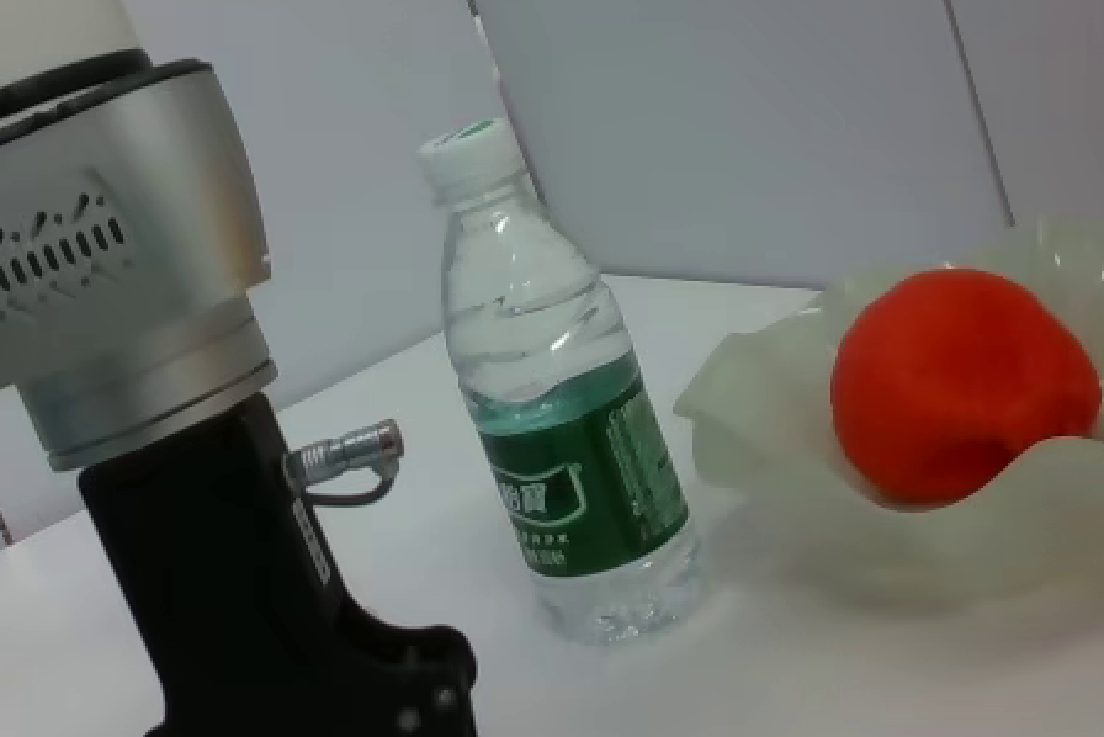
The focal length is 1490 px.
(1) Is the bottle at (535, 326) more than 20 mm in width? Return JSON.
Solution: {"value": true}
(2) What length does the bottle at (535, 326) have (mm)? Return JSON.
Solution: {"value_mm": 176}
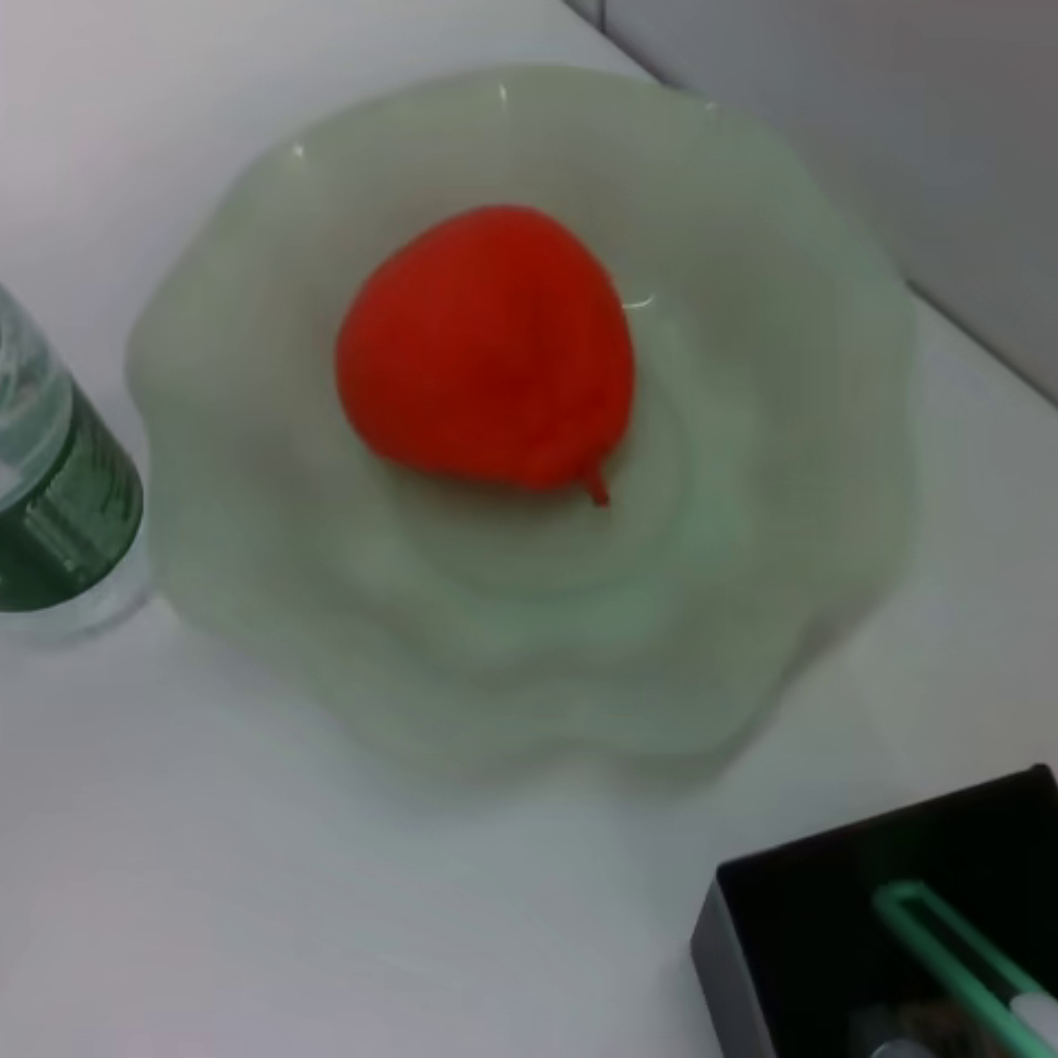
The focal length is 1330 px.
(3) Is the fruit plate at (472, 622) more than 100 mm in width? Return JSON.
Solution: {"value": true}
